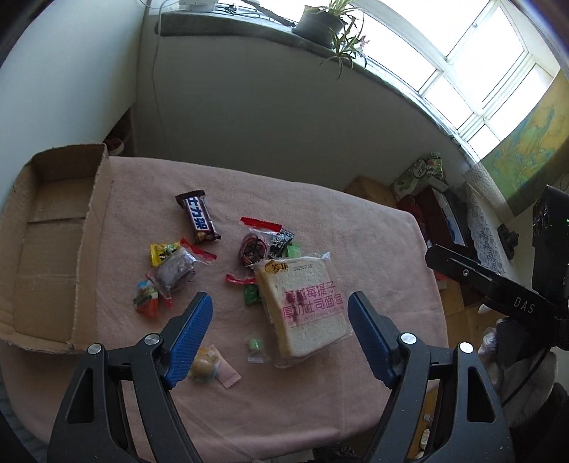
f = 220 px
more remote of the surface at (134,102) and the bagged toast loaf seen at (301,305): The surface at (134,102)
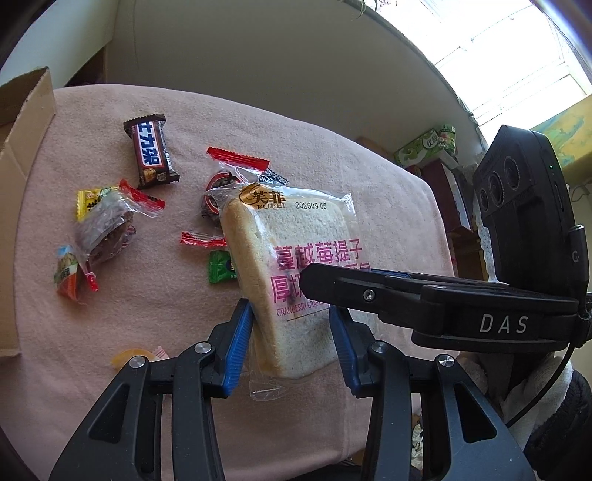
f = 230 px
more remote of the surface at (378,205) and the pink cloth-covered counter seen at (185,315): The surface at (378,205)
